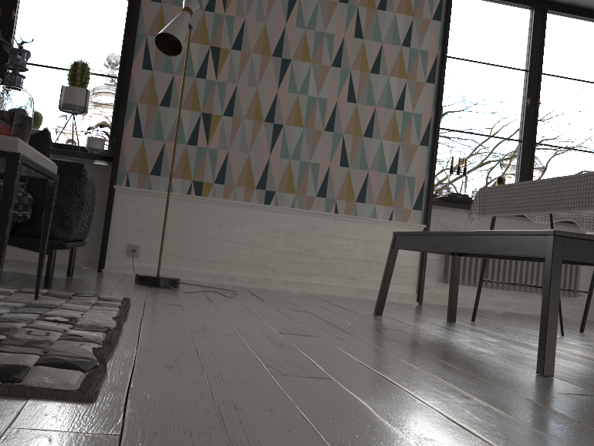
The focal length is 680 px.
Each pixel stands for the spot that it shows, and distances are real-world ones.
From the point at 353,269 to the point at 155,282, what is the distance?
66.8 inches

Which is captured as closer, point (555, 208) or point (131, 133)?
point (555, 208)

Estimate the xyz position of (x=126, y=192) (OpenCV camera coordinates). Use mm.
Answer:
(-1181, -211, 4708)

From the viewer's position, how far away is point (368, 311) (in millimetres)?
3886

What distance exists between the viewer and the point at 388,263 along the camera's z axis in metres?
3.68

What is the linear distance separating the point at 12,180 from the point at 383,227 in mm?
3584

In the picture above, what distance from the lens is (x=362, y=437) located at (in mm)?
1152

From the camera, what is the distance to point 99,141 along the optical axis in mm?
4657

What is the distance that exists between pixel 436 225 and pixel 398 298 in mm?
758

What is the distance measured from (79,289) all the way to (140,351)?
5.22 feet

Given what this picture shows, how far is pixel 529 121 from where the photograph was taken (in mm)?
5570

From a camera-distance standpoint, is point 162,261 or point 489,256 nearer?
point 489,256

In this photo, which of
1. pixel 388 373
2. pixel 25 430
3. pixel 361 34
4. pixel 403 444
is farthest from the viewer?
pixel 361 34

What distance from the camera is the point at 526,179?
18.2 ft

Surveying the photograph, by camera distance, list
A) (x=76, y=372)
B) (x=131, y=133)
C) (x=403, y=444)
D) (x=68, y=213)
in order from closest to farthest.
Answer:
(x=403, y=444)
(x=76, y=372)
(x=68, y=213)
(x=131, y=133)

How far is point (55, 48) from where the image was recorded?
3418 centimetres

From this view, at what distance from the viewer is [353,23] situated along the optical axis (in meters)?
5.08

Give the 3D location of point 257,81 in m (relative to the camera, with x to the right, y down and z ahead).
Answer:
(-0.29, -1.03, 4.92)

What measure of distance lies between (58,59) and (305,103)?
3251 cm

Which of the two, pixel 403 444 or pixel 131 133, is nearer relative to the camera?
pixel 403 444

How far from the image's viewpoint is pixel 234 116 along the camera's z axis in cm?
488

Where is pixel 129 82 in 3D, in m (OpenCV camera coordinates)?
(-1.17, -0.98, 4.72)

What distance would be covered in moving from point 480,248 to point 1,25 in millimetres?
3798
